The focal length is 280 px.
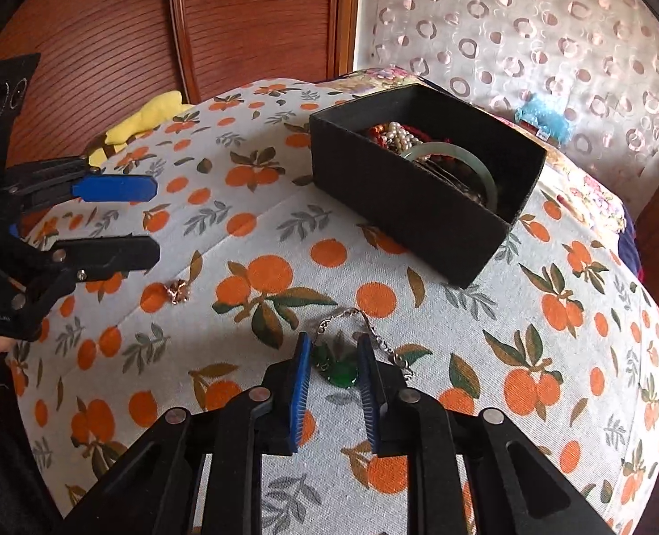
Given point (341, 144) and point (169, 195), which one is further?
point (169, 195)

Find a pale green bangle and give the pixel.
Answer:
[468, 159]

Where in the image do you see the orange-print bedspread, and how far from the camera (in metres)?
(537, 331), 0.129 metres

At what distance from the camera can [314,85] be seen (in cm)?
31.9

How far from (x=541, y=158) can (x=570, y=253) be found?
0.084 m

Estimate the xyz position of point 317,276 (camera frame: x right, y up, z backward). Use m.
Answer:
(-0.006, -0.005, -0.150)

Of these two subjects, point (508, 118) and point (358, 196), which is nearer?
point (358, 196)

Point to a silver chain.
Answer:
[378,339]

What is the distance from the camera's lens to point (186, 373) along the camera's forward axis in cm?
11.8

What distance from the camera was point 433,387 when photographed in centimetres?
11.6

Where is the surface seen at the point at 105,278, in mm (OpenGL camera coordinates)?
(-97, -4, -90)

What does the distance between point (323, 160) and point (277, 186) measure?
45 mm

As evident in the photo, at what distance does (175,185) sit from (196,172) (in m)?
0.021

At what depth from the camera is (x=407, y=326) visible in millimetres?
134

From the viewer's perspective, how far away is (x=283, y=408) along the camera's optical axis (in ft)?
0.241

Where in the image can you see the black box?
(407,206)

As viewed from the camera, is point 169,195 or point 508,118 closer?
point 169,195

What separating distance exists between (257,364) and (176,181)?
0.173m

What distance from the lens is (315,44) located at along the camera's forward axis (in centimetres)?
89.2

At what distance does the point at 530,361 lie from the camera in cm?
11.9

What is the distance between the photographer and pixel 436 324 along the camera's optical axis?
13.4 centimetres

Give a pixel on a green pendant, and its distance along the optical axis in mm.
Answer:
[338, 367], 122 mm
